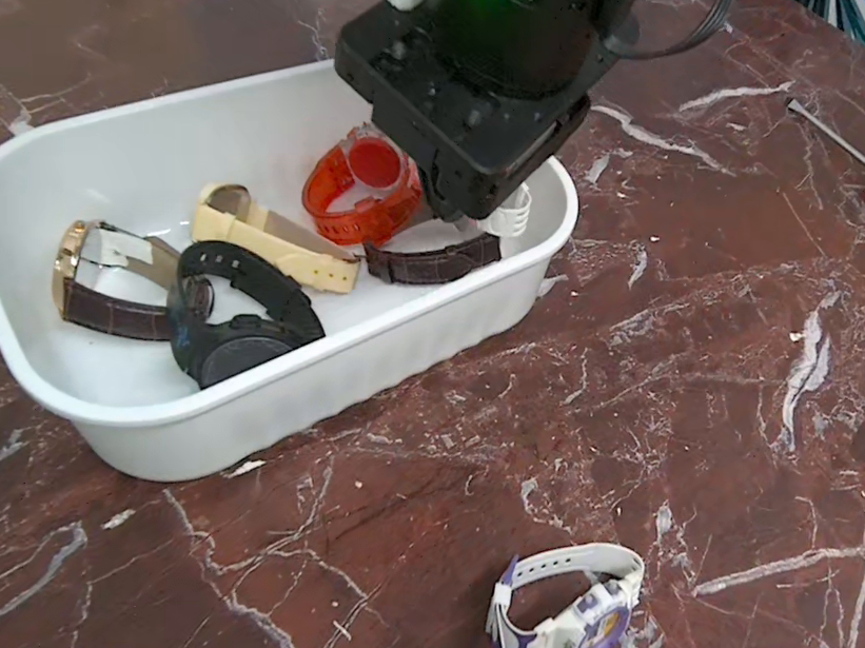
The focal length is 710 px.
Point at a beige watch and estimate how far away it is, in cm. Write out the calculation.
Location: (232, 219)
Edge pixels: (197, 205), (357, 270)
Apparent span = √((357 - 197)² + (270 - 205)²) = 173 px
Real span ≈ 7.9 cm
Depth = focal length · real span / apparent span = 710 · 7.9 / 173 = 32.4 cm
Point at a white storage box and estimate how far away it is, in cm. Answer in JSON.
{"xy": [119, 167], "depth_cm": 33.5}
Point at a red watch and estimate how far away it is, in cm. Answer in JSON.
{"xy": [365, 161], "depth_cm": 39.3}
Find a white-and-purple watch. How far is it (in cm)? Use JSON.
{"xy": [575, 635], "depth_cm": 26.0}
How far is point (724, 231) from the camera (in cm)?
46.0
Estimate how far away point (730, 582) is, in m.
0.313
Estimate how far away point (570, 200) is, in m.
0.346
